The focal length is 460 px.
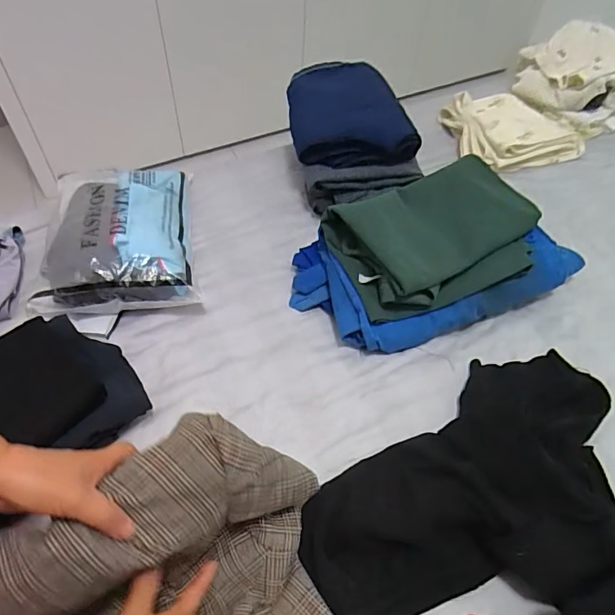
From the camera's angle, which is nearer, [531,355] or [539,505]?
[539,505]

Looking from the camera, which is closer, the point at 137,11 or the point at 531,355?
the point at 531,355

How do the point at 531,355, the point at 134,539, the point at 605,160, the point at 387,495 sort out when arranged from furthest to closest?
the point at 605,160, the point at 531,355, the point at 387,495, the point at 134,539

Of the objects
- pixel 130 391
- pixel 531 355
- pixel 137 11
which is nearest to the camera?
pixel 130 391

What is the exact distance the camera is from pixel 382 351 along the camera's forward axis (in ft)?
2.189

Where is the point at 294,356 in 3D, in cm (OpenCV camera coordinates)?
(-2.4, 7.3, 66.0)

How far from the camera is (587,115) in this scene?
1.061 metres

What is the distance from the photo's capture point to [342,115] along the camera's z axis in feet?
2.984

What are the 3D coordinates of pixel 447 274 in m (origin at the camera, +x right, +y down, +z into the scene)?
(0.184, -0.039, 0.679)

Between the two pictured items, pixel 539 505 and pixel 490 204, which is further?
pixel 490 204

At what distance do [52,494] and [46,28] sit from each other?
1493 millimetres

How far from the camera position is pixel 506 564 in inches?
18.42

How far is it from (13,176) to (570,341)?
2049 millimetres

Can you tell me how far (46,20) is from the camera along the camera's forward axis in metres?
1.316

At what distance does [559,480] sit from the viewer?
483 mm

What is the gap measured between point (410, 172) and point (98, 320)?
1.829 ft

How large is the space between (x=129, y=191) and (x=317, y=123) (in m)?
0.393

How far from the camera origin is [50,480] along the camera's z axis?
1.005 feet

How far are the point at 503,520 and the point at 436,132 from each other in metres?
0.833

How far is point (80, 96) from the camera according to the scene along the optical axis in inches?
59.89

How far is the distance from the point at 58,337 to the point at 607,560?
2.161ft

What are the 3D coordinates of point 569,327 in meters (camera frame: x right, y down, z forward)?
(0.368, 0.036, 0.732)

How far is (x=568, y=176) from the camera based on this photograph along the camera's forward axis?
3.199 ft
